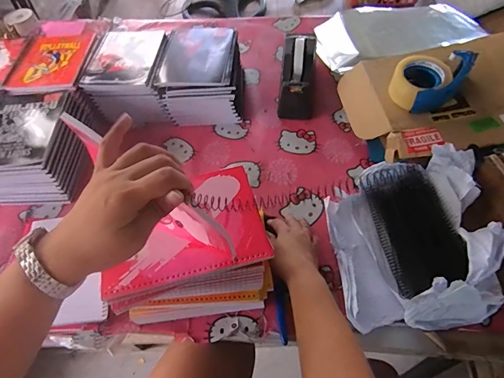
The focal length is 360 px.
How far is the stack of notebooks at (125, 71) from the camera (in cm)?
85.6
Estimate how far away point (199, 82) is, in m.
0.78
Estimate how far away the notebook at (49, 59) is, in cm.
82.3
